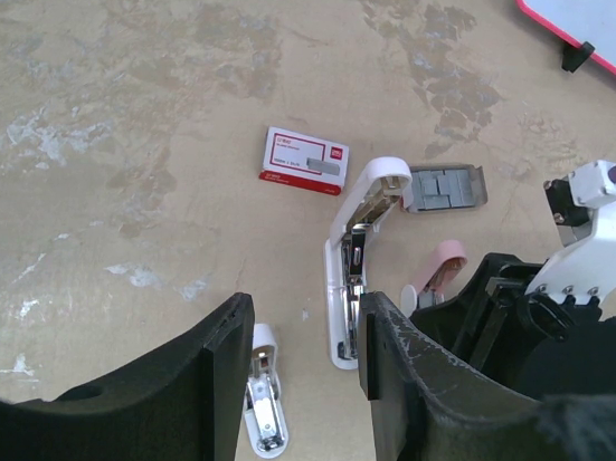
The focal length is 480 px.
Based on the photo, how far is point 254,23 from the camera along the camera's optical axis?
16.27 inches

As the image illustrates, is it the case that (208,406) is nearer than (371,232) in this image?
Yes

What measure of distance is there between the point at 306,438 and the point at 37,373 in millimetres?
191

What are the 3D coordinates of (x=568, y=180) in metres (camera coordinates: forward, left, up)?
(0.237, -0.134, 0.026)

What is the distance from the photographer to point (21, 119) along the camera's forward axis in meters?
0.350

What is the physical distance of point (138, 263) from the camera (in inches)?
13.93

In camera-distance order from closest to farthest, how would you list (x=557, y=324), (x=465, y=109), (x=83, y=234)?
(x=557, y=324)
(x=83, y=234)
(x=465, y=109)

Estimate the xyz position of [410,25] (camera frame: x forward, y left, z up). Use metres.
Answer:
(0.458, -0.101, 0.200)

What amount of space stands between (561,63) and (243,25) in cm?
34.6

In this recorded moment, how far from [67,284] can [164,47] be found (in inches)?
7.74

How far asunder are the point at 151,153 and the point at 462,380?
1.097ft

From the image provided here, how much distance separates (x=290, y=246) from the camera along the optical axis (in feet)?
1.268

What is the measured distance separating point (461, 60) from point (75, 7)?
34.4 centimetres

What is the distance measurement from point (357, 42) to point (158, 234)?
0.812ft

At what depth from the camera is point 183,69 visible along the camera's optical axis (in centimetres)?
38.9

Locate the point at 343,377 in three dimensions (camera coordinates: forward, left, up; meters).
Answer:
(0.379, -0.029, -0.116)

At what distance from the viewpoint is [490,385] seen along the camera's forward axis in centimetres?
7.8

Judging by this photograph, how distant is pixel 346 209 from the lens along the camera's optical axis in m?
0.342

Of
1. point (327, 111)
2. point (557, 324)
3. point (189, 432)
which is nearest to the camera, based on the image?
point (189, 432)

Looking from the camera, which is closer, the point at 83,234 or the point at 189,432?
the point at 189,432

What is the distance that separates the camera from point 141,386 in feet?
0.254

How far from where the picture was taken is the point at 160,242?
36.1cm

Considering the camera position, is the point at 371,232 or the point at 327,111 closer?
the point at 371,232
